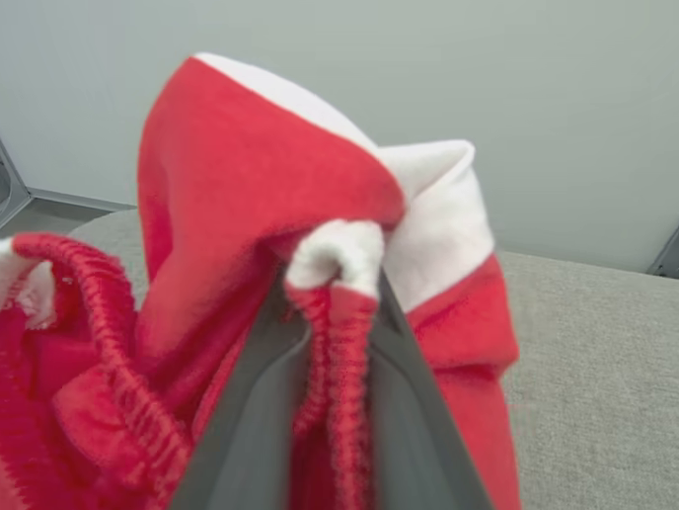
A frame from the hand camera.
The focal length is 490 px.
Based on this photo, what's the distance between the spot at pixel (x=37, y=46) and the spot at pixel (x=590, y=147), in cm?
roughly 68.7 cm

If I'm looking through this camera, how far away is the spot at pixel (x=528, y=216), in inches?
roughly 23.9 in

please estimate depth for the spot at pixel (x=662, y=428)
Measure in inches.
roughly 9.4 in

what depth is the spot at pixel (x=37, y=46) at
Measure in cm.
roughly 59.4 cm

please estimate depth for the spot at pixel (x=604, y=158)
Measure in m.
roughly 0.534 m

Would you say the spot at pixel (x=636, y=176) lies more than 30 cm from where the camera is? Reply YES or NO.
YES

